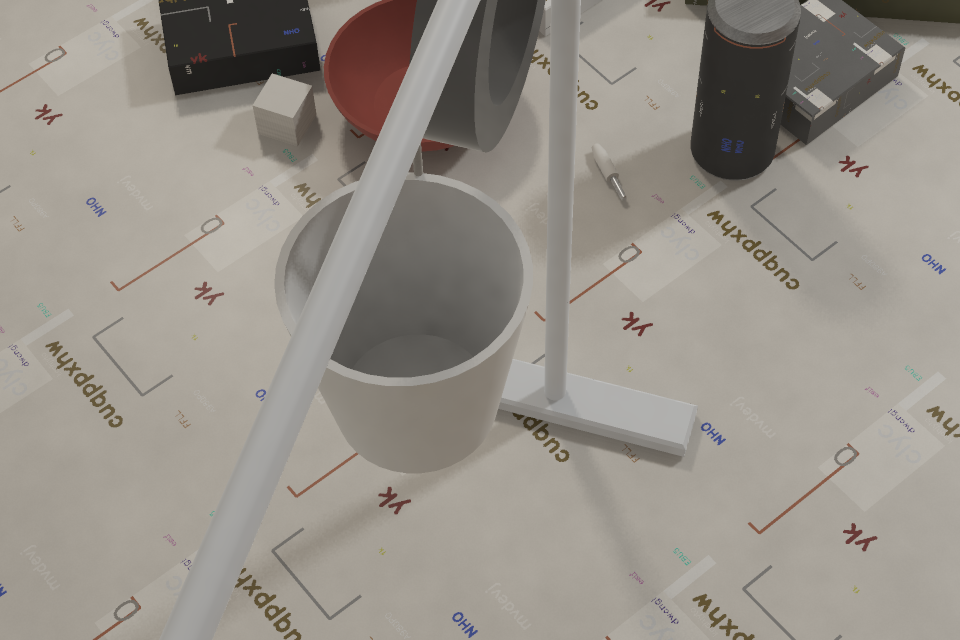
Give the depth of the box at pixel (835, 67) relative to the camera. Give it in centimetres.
Approximately 113.1 cm.
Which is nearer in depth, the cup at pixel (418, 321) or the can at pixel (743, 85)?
The cup, I think.
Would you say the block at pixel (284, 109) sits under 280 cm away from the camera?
Yes.
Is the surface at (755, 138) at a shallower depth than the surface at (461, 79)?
No.
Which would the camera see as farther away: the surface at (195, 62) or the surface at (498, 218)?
The surface at (195, 62) sits farther back.
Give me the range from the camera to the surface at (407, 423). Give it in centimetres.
The depth is 56.2 cm.
